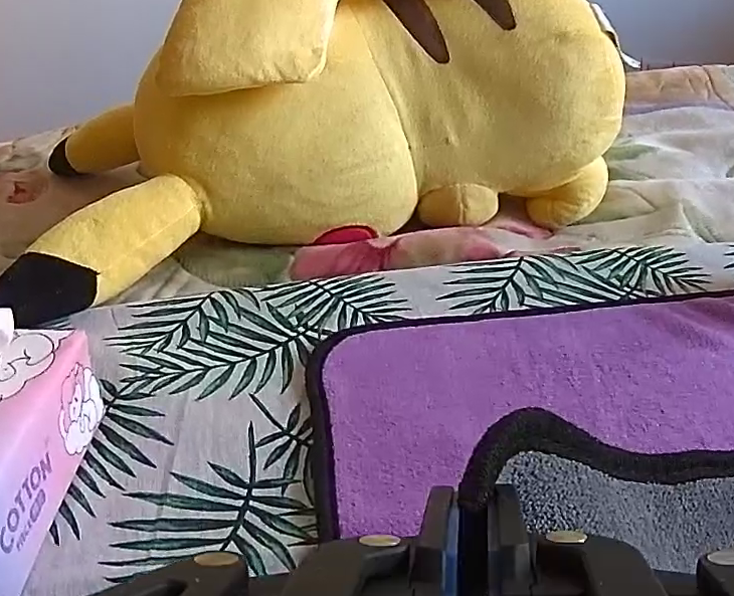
viewer distance to the spot at (511, 563) (inches) = 4.0
camera distance the spot at (490, 245) minus the spot at (176, 60) (inches) = 2.8
the spot at (237, 585) z distance from camera (inches) = 3.5
the spot at (574, 259) z distance from camera (inches) = 18.9
the spot at (415, 483) depth from viewpoint (inches) = 12.2
the spot at (213, 478) observed depth (inches) = 12.9
